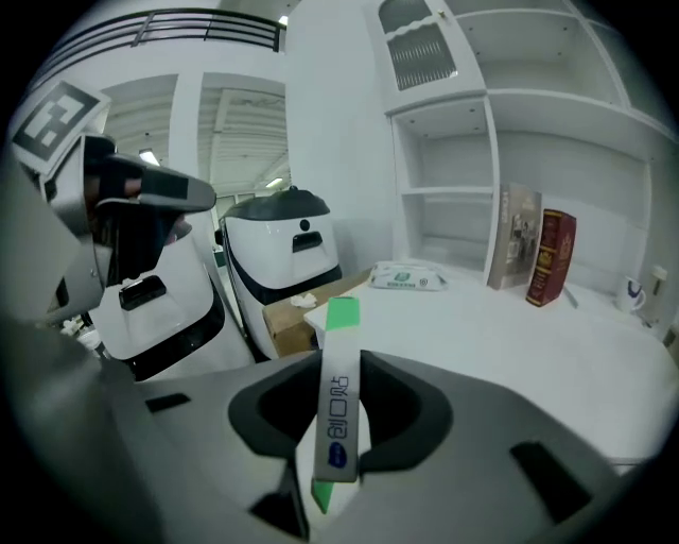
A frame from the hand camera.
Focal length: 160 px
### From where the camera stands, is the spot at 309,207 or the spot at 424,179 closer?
the spot at 424,179

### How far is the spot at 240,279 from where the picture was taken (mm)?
697 millimeters

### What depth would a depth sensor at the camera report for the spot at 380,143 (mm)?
682 millimeters

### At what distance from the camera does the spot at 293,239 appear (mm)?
680 millimeters

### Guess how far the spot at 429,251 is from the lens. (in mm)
659 millimeters

